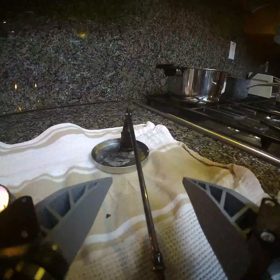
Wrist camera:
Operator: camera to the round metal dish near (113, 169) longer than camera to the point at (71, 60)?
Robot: No.
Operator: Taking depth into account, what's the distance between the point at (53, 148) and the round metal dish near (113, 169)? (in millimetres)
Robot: 116 millimetres.
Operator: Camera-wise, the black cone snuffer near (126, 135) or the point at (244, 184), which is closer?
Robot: The point at (244, 184).
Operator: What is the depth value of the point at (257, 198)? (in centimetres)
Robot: 13.4 centimetres.
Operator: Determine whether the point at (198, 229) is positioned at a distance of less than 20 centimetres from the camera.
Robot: Yes.
